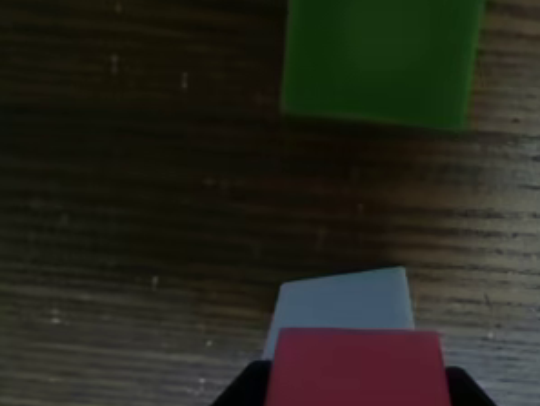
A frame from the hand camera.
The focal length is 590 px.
> Need to know if the surface at (x=104, y=301) is further from the camera than the surface at (x=370, y=164).
yes
> Between the surface at (x=377, y=239) and the surface at (x=395, y=6), which is further from where the shot was taken?
the surface at (x=377, y=239)
> Straight-line distance, the surface at (x=104, y=301) to the surface at (x=395, y=6) (inches)?
4 inches
> Give me the depth of the surface at (x=362, y=24). In inches, please.
3 inches
> What is the depth value of the surface at (x=450, y=70) (inches)?
3 inches
> Estimate the camera's range to the surface at (x=71, y=10). In inches, please.
4 inches
